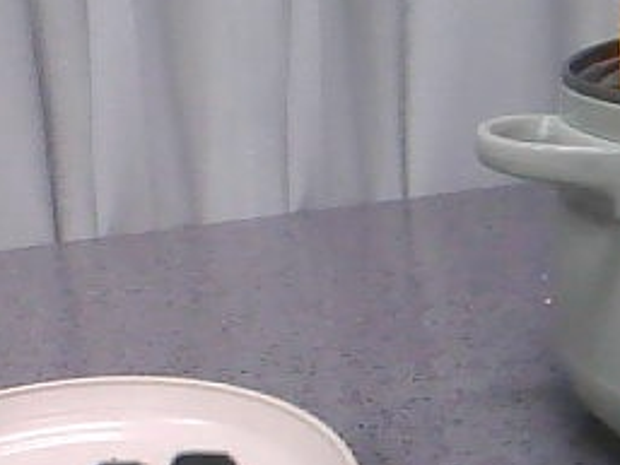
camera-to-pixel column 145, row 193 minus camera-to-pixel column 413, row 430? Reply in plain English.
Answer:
12.2 inches farther.
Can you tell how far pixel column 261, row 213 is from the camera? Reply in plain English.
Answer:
Estimated at 32.2 inches.
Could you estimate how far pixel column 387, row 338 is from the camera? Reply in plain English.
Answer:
Looks like 22.8 inches.
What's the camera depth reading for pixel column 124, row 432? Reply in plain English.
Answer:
Looks like 18.0 inches.
